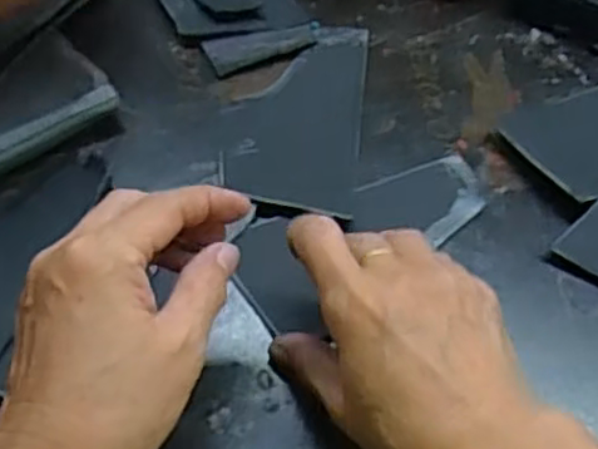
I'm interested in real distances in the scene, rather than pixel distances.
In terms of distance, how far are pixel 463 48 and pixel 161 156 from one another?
20.3 centimetres

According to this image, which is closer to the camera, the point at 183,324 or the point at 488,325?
the point at 183,324

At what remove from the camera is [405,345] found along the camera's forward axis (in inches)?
13.05

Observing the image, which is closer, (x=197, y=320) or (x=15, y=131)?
(x=197, y=320)

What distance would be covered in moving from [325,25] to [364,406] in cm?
28.4

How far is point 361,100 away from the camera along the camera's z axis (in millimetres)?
503

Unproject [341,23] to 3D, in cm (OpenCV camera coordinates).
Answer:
(2.8, -13.1, 55.0)

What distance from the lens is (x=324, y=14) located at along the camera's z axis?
55.3 cm

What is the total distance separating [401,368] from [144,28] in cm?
30.6

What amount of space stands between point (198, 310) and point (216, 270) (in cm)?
2.5

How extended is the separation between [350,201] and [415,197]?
0.036m

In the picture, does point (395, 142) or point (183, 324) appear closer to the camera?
point (183, 324)

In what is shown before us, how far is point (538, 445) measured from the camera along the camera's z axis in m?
0.310

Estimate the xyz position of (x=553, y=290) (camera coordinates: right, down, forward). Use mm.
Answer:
(130, 34, 432)

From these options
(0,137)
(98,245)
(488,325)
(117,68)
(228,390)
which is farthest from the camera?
(117,68)

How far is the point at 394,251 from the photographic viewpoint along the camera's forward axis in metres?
0.376

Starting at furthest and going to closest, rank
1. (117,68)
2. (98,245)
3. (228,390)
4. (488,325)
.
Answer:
(117,68)
(228,390)
(488,325)
(98,245)

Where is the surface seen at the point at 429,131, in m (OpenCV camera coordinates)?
(0.076, -0.055, 0.495)

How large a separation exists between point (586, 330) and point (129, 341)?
238 millimetres

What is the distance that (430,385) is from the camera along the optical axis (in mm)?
326

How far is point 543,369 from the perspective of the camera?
16.12 inches

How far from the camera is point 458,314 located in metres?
0.341

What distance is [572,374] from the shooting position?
1.337 ft
